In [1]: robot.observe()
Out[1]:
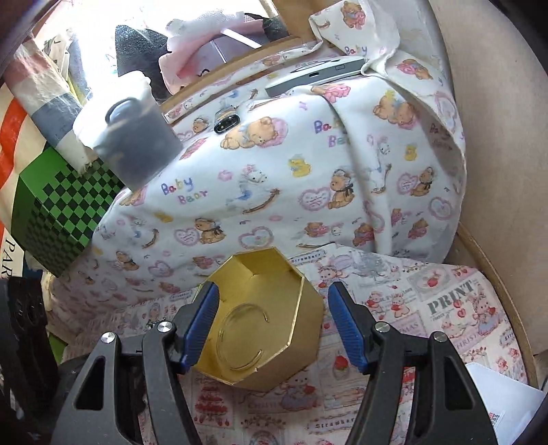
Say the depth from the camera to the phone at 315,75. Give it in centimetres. 14.1 centimetres
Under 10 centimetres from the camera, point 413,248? Nope
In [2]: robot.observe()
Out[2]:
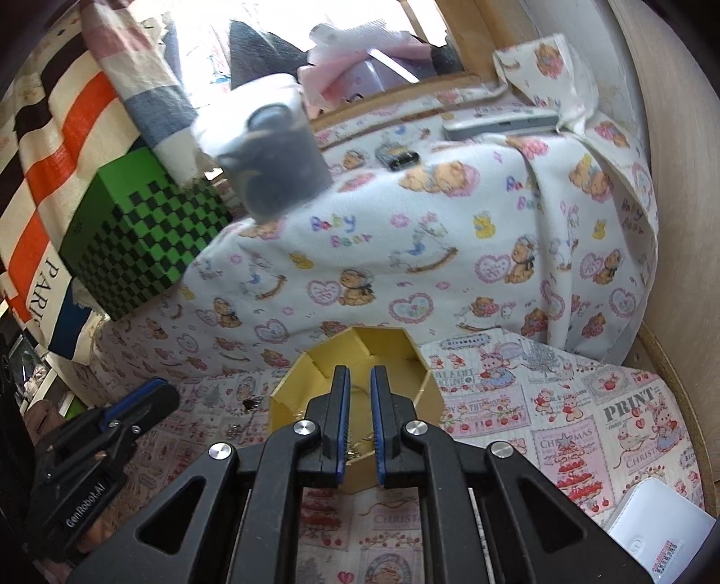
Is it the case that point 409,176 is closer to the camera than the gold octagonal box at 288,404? Yep
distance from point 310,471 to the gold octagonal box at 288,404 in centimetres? 16.4 centimetres
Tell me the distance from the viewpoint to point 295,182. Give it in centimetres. 18.7 centimetres
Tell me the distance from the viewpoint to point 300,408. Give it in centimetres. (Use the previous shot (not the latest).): 11.5 centimetres
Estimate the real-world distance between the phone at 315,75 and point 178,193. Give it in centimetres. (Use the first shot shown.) 15.4 centimetres
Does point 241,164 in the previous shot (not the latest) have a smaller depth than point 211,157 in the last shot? Yep
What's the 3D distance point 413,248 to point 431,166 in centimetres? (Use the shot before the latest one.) 12.1 centimetres
